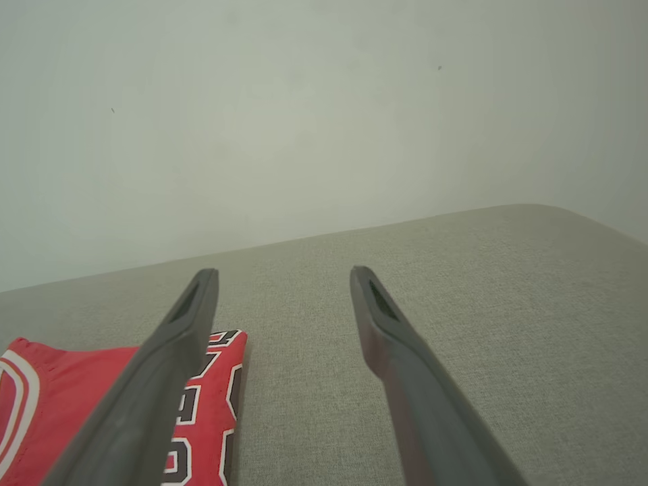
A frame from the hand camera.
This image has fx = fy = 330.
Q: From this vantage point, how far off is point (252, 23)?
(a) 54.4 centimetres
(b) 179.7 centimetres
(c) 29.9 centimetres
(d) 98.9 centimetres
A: a
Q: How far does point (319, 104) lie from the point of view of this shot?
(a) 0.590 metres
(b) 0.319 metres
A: a
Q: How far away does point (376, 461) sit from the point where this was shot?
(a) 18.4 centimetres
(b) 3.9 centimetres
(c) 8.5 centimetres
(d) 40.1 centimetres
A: a
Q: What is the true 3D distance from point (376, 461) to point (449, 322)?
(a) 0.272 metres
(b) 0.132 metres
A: b
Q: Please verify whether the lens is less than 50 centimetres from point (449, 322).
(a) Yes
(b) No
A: a
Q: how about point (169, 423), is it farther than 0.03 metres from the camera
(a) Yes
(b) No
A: a
